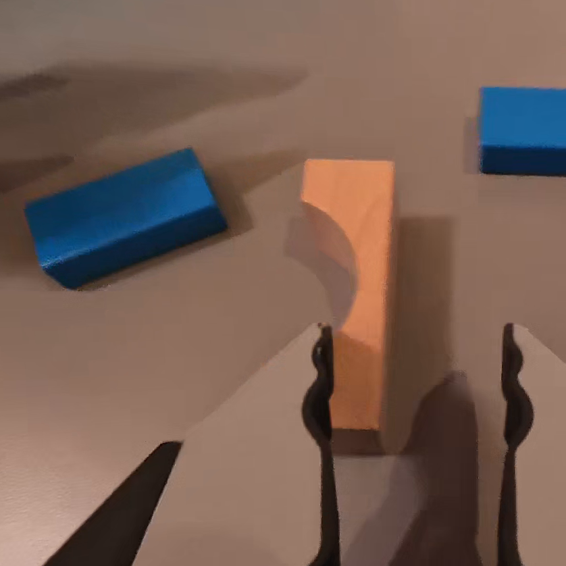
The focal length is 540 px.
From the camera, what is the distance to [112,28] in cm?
29.1

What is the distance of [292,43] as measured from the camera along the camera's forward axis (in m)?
0.265

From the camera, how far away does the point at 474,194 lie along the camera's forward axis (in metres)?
0.205

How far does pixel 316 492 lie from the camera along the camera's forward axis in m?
0.080

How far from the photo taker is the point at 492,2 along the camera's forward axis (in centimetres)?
25.5

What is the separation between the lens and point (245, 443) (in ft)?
0.307

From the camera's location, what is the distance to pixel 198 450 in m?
0.094

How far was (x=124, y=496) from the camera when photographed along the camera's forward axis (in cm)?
8.5
